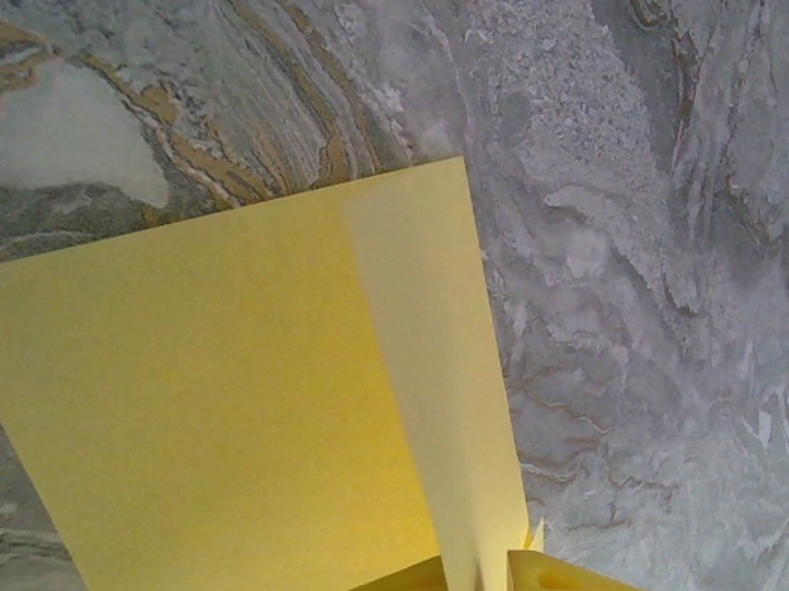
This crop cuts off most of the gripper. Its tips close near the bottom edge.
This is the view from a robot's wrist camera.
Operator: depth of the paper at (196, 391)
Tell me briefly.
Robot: Looks like 9.6 centimeters.
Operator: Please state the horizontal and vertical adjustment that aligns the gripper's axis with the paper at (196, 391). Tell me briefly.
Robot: Move 4.8 centimeters left and 2.6 centimeters up.
